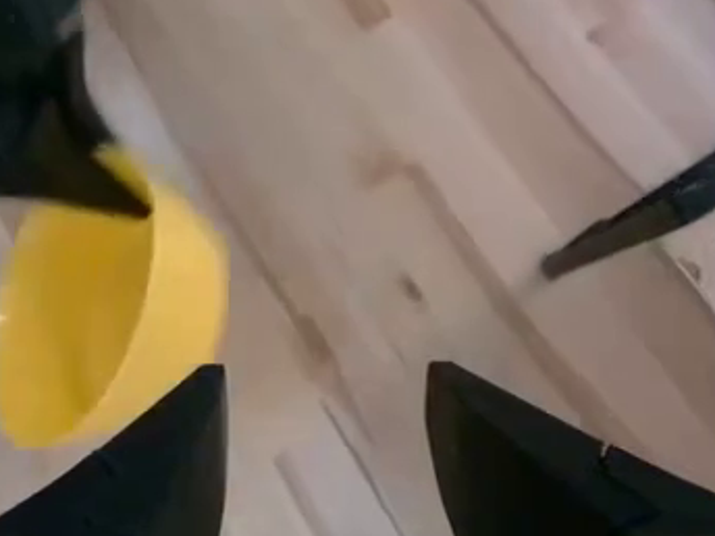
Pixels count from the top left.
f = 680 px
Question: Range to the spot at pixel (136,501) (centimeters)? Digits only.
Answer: 6.2

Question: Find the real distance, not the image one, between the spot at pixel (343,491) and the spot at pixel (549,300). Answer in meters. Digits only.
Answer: 0.167

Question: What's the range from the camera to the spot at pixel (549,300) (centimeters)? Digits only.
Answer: 41.7

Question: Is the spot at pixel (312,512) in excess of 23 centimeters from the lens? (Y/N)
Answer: Y.

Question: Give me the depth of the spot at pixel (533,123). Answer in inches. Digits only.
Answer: 17.4

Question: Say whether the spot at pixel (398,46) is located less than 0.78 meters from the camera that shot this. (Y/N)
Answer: Y.

